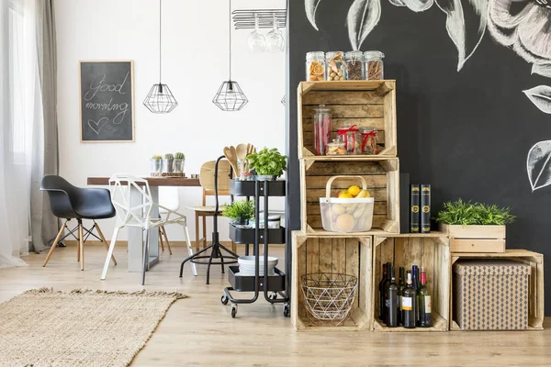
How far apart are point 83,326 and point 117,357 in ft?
2.06

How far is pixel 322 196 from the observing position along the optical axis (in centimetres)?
342

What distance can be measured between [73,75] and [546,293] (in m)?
5.34

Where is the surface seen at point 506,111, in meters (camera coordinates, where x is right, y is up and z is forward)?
(1.32, 0.41, 3.43)

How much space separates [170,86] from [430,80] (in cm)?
388

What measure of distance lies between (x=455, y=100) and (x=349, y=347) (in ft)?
5.03

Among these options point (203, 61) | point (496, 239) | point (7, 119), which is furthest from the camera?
point (203, 61)

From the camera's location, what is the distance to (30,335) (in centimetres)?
301

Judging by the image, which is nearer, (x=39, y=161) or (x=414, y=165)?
(x=414, y=165)

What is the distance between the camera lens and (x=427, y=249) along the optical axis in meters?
3.40

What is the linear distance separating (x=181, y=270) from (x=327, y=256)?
168 centimetres

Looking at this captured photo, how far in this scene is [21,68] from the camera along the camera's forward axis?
5.80 meters

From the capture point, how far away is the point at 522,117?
3.43m

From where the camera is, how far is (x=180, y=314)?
3.49 metres

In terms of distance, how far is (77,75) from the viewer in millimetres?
6707

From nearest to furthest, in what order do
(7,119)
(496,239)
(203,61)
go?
(496,239) → (7,119) → (203,61)

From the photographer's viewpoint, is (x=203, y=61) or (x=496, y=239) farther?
(x=203, y=61)

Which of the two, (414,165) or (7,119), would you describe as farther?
(7,119)

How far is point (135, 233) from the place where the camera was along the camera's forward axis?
489cm

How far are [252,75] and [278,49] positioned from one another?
4.63 feet

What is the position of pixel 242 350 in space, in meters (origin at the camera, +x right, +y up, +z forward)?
(-0.15, -0.77, 2.79)

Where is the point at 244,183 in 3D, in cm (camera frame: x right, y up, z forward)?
(-18, 0, 348)

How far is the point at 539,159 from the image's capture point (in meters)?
3.44
